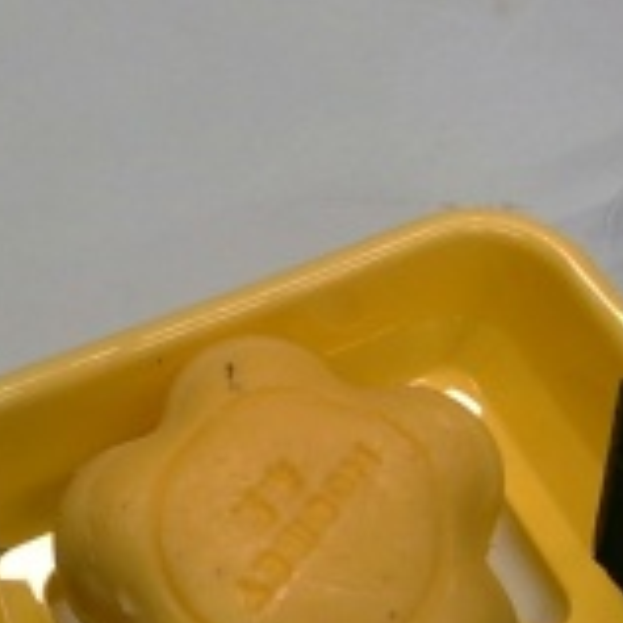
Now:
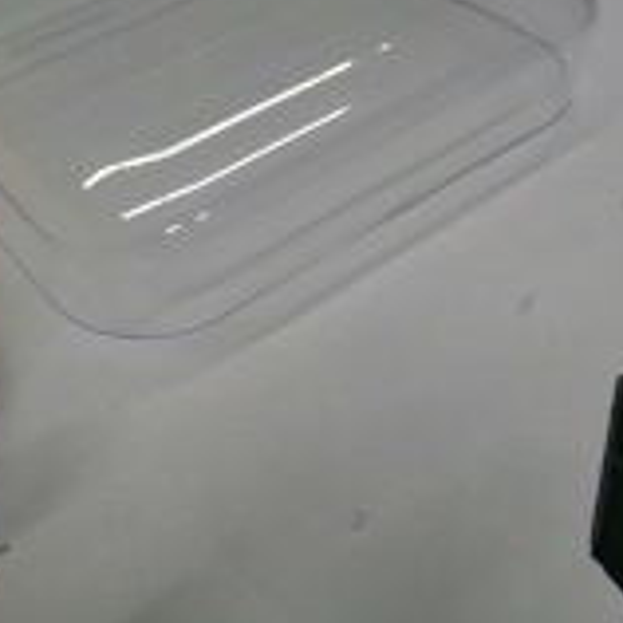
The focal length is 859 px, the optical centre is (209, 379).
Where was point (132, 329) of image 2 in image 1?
out of view
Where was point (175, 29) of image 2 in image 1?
out of view
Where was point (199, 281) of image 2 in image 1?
out of view
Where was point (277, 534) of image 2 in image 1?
out of view
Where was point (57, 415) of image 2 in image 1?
out of view
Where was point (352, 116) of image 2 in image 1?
out of view
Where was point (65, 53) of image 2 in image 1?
out of view
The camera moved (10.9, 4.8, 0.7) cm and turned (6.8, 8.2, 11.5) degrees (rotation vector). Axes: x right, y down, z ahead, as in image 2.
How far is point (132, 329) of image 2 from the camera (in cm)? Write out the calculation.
In image 1: out of view, so can't triangulate
Depth by eye: about 15.1 cm
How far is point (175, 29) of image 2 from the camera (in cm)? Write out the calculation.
In image 1: out of view, so can't triangulate
Depth by eye: about 20.5 cm
